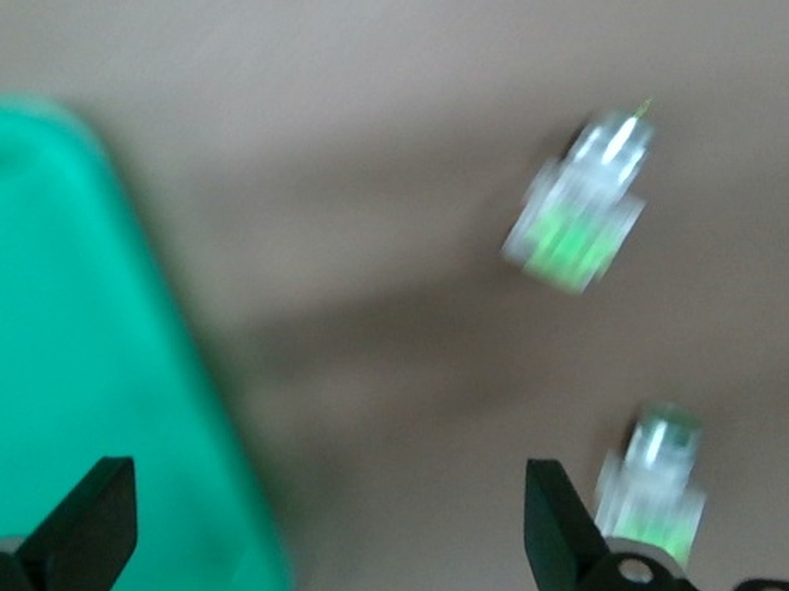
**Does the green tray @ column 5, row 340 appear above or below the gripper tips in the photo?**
Above

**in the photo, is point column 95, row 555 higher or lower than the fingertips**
Lower

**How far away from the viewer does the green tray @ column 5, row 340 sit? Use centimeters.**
29.1 cm

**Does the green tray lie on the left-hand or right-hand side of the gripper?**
Left

